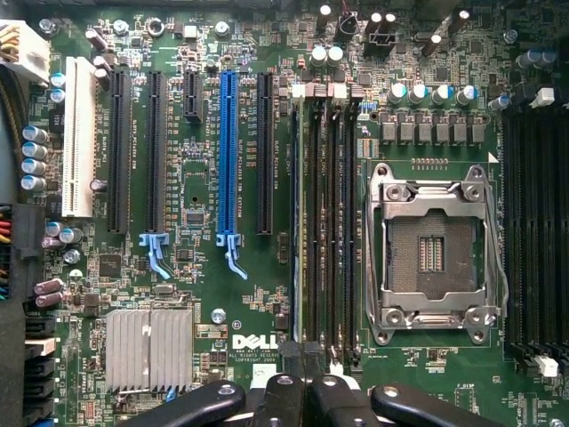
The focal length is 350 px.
Question: How far from the camera would you say the spot at (394, 97) is? I need it in centimeters. Digits only.
Answer: 19.9

Question: I'd like the distance from the camera to the spot at (384, 349). I need it in centimeters. Digits only.
Answer: 20.0

Question: What is the direct line distance between the spot at (506, 374) and the spot at (331, 350)? I need it in centimeters. Digits only.
Answer: 10.5

Question: please estimate depth for the spot at (331, 350)
I need it in centimeters. Digits only.
Answer: 19.4

Question: Based on this photo, what's the distance between the spot at (492, 123) and the spot at (394, 97)? I need it in centimeters. Digits only.
Answer: 6.3

Question: Is the spot at (413, 315) more distant from the camera than 40 cm? Reply YES or NO.
Answer: NO.

Question: How far off is the spot at (492, 123) from whoever took this picture? I need it in centimeters. Digits only.
Answer: 20.6

